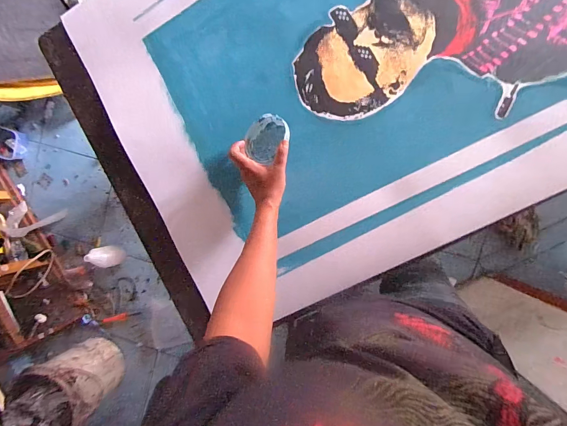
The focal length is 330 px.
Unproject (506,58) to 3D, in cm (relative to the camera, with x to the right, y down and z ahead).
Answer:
(38.7, -26.7, 61.5)

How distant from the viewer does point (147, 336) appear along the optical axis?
1.444 m

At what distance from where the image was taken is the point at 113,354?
1398mm

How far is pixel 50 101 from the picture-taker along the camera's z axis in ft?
4.613

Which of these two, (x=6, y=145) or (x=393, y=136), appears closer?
(x=393, y=136)

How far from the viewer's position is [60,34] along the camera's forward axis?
676mm

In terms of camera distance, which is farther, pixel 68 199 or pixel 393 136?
pixel 68 199

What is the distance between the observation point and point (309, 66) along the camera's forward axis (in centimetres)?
64.2

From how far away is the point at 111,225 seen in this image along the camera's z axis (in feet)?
4.673

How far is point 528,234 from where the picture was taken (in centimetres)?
125.1

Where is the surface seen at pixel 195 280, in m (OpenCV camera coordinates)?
(-0.189, 0.144, 0.679)

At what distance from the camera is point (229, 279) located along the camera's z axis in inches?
18.70

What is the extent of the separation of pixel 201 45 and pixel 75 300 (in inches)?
52.03

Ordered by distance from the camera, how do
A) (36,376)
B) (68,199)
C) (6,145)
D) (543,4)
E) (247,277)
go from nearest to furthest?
(247,277), (543,4), (36,376), (6,145), (68,199)

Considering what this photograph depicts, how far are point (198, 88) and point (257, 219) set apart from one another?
0.303 m

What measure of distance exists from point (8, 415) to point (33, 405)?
10.8 cm

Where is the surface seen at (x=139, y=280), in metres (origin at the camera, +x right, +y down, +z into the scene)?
(-0.674, 0.315, 1.466)

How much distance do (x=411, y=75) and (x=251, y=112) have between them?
30.2 cm

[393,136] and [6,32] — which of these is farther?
[6,32]

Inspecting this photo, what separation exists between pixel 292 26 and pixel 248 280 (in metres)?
0.489

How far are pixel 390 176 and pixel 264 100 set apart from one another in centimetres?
28.7

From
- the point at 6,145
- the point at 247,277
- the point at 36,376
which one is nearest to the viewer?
the point at 247,277

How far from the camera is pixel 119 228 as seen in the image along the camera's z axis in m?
1.418
